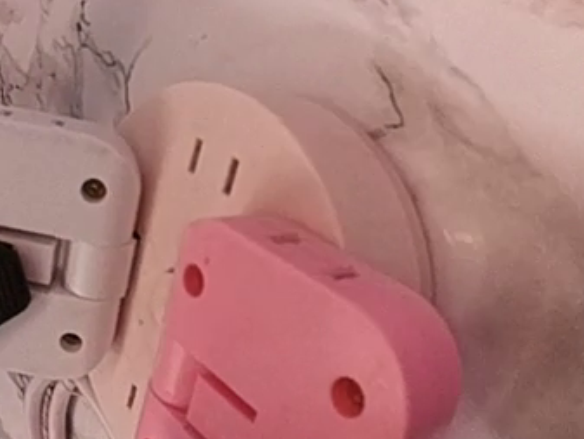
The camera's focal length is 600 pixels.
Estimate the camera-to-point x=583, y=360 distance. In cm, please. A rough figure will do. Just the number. 10
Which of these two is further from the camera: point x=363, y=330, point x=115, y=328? point x=115, y=328
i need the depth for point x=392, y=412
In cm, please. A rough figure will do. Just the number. 7
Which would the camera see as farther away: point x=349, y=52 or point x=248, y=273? point x=349, y=52
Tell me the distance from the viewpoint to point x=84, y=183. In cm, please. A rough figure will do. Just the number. 13
